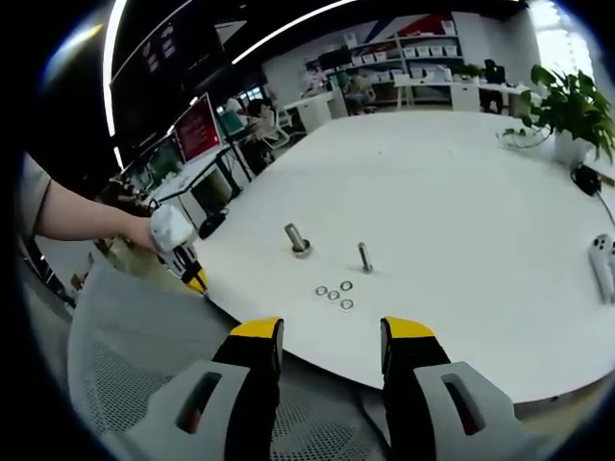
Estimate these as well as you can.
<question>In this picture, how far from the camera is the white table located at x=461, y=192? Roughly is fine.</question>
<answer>357 mm</answer>
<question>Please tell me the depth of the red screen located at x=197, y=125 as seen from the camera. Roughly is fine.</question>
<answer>656 mm</answer>
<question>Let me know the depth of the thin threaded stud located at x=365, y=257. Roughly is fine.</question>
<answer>286 mm</answer>
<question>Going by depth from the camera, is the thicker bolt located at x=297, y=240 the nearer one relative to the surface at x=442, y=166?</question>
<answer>yep</answer>
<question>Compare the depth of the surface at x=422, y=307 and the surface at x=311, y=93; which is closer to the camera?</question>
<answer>the surface at x=422, y=307</answer>
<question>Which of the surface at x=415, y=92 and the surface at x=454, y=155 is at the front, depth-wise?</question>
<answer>the surface at x=454, y=155</answer>
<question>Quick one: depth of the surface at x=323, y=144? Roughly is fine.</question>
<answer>840 mm</answer>
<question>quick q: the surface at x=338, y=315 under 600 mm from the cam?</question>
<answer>yep</answer>
